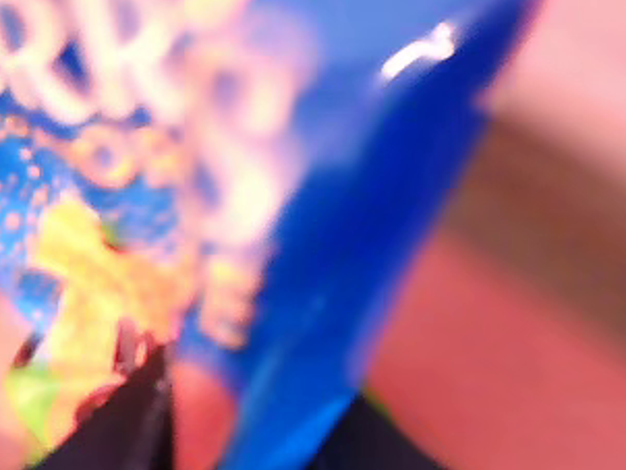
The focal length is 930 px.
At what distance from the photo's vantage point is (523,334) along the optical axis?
17.6cm

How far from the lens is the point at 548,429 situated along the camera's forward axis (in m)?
0.173

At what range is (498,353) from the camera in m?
0.177

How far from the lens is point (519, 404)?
0.175 meters

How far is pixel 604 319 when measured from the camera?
17.3cm

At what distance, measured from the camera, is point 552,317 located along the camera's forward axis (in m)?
0.175

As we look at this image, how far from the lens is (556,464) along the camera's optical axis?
17.1 cm

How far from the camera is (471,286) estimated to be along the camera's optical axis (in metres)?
0.180

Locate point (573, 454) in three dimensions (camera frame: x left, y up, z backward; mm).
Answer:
(-44, -37, -171)

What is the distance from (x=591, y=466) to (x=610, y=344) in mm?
21

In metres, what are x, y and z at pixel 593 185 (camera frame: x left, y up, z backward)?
(-0.050, 0.009, -0.177)

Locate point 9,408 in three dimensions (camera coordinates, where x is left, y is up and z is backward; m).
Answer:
(0.066, -0.038, -0.202)

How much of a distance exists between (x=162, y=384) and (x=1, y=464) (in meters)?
0.105

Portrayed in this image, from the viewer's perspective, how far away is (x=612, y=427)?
0.558ft

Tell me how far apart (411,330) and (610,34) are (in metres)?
0.067

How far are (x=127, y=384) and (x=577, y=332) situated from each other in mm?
91
